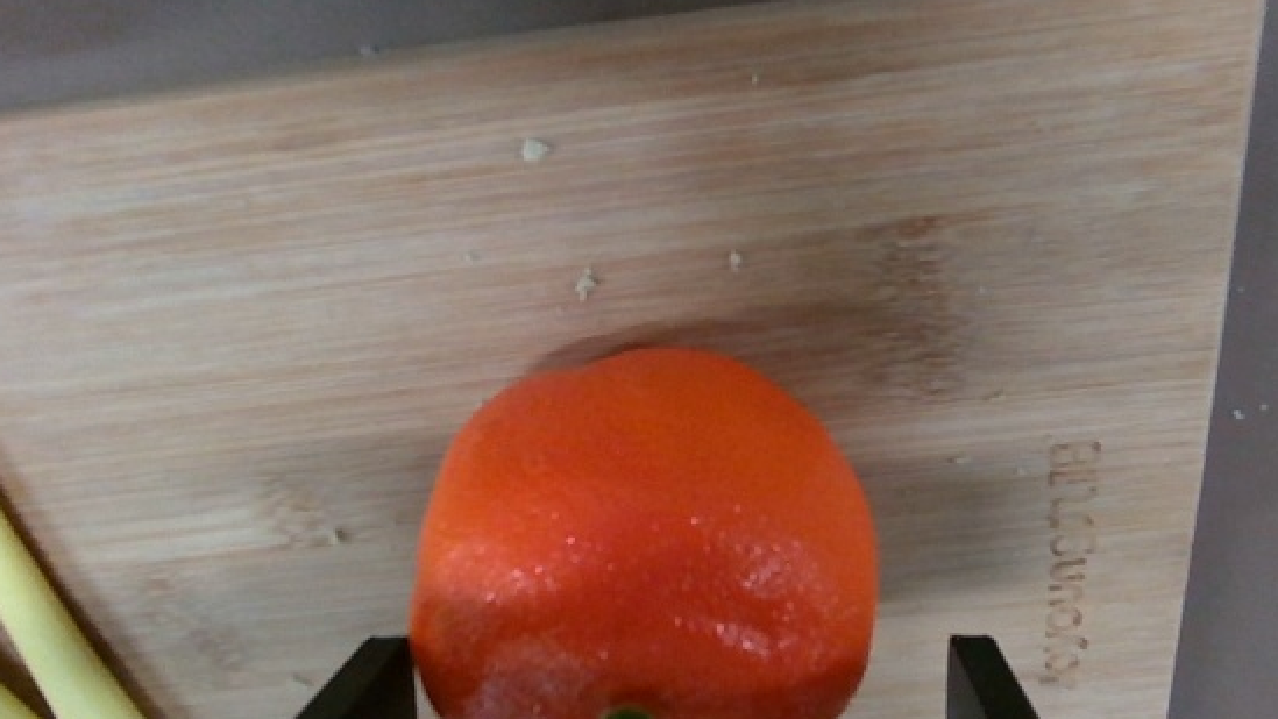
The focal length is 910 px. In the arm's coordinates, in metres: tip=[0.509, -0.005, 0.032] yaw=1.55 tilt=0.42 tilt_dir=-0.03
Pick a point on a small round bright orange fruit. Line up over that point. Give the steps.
Small round bright orange fruit: at (648, 594)
Going straight down, the gripper lands at: (684, 655)
Offset right in the picture ~ -0.001 m
Offset up in the picture ~ 0.044 m
Picture right, in the arm's axes = (cos(yaw), sin(yaw)) = (cos(1.55), sin(1.55)) = (0.021, 1.000)
Picture up, in the arm's axes = (-sin(yaw), cos(yaw)) = (-1.000, 0.021)
Move = offset right * picture right + offset up * picture up = -0.001 * (0.021, 1.000) + 0.044 * (-1.000, 0.021) = (-0.044, 0.000) m
Target = tip + move = (0.509, -0.005) + (-0.044, 0.000) = (0.465, -0.005) m
Distance to move = sqrt((-0.044)**2 + 0.000**2) = 0.044 m
Lined up to begin with (within 0.02 m)? 0.044 >= 0.02, so no
